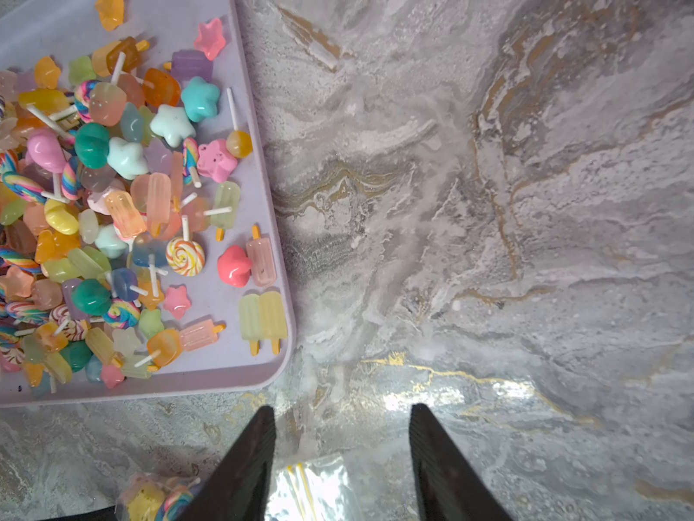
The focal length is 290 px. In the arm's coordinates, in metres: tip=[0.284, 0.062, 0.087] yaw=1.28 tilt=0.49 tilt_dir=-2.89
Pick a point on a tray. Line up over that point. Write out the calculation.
Tray: at (59, 29)
Where the gripper would land: (376, 342)
Gap right in the image ≈ -0.236 m
Gap up in the image ≈ 0.200 m
Image right, in the arm's axes = (cos(yaw), sin(yaw)) = (cos(1.28), sin(1.28)) = (0.287, 0.958)
Image up, in the arm's axes = (-sin(yaw), cos(yaw)) = (-0.958, 0.287)
Move = gap right × image right + gap up × image up = -0.236 × (0.287, 0.958) + 0.200 × (-0.958, 0.287) = (-0.259, -0.169) m
New position = tip + move = (0.284, 0.062) + (-0.259, -0.169) = (0.025, -0.107) m
Distance to move = √((-0.259)² + (-0.169)²) = 0.309 m
Lined up already (within 0.02 m)? 0.309 ≥ 0.02, so no
